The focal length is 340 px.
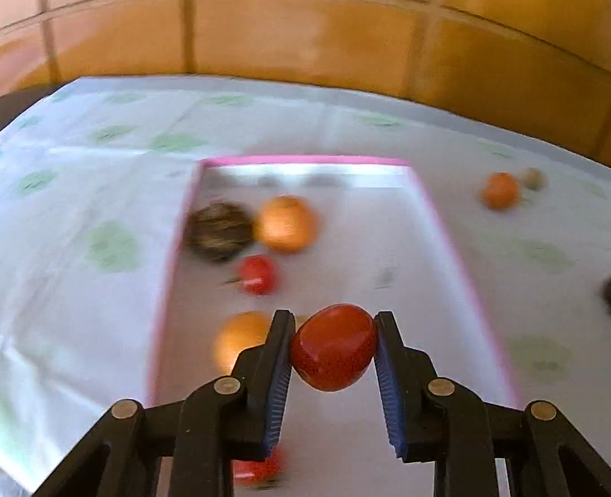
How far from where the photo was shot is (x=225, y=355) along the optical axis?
165mm

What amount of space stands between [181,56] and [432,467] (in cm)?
62.9

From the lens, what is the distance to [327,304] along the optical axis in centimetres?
21.9

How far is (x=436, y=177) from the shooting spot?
33.8 centimetres

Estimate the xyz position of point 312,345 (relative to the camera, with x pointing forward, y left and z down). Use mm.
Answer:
(104, -2, 30)

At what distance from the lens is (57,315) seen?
0.644ft

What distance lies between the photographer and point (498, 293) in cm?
23.8

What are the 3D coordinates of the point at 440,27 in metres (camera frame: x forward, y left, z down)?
(0.394, -0.191, -0.320)

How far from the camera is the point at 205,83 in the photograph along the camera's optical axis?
468 mm

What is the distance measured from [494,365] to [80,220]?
1.103ft

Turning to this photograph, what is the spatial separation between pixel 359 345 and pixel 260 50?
0.510 metres

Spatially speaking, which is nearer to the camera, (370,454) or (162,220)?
(370,454)

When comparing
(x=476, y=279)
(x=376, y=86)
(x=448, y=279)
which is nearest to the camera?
(x=448, y=279)

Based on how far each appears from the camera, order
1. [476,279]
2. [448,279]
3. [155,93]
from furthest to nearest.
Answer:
[155,93], [476,279], [448,279]

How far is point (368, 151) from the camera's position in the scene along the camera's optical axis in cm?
35.7

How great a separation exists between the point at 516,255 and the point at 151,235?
1.033 ft

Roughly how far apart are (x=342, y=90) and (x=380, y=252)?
323 mm

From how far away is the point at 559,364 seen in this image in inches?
7.62

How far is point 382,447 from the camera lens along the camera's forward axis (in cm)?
15.7

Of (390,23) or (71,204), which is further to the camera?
(390,23)

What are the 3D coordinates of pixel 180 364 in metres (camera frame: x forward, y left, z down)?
(0.183, 0.073, 0.068)

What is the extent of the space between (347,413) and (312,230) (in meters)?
0.123
